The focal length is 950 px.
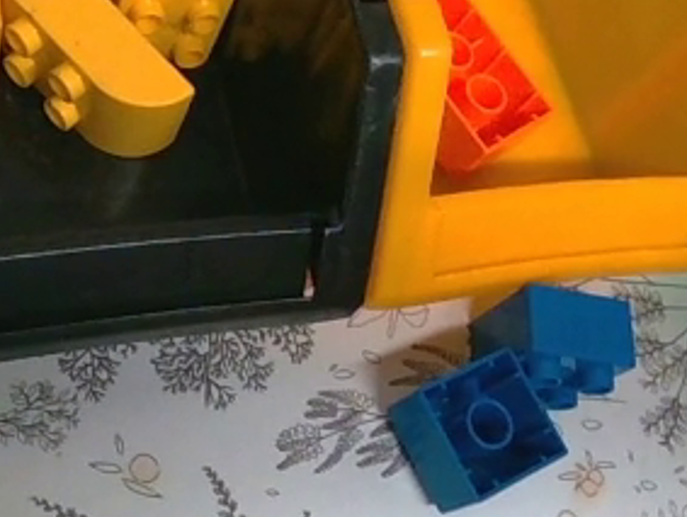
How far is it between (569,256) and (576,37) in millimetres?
97

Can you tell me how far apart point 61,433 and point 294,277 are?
6.9cm

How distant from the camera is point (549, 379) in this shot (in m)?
0.256

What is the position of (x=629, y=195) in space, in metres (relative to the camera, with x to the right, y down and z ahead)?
(0.075, -0.016, 0.264)

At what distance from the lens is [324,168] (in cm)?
22.6

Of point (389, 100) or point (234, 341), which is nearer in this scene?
point (389, 100)

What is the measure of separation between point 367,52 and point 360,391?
0.097 m

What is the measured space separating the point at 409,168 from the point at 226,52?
8.2 centimetres

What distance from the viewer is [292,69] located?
9.34 inches

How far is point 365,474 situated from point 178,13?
0.133m

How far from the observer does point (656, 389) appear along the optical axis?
30.0 centimetres

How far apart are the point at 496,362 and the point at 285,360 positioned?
0.182ft

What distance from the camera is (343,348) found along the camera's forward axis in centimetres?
26.4

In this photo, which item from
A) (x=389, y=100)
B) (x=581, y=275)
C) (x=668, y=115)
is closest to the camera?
(x=389, y=100)

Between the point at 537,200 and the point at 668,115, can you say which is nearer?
the point at 537,200

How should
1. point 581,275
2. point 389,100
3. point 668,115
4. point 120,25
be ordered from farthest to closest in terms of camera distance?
1. point 668,115
2. point 581,275
3. point 120,25
4. point 389,100

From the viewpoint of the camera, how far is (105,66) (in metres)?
0.230

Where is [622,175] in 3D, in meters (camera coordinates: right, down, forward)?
(0.087, -0.025, 0.314)

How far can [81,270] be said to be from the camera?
0.198 meters

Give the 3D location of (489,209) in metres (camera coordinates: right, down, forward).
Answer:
(0.035, -0.012, 0.242)

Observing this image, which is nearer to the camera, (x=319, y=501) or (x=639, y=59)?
(x=319, y=501)

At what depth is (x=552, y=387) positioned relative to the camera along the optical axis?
0.849 feet

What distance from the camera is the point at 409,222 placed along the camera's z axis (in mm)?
228
